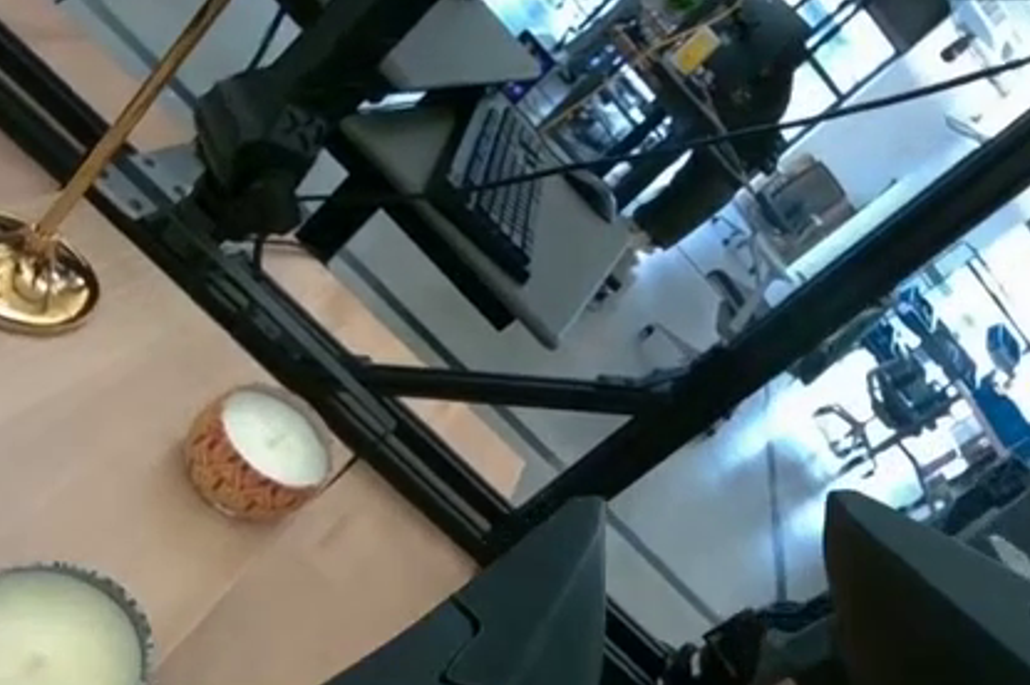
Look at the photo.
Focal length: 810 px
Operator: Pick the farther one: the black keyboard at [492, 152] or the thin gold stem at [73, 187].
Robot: the black keyboard
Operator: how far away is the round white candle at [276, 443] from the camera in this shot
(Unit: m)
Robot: 0.372 metres
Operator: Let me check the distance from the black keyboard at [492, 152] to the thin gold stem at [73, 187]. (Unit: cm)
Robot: 76.7 centimetres
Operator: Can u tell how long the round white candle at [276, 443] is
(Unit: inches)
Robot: 2.2 inches
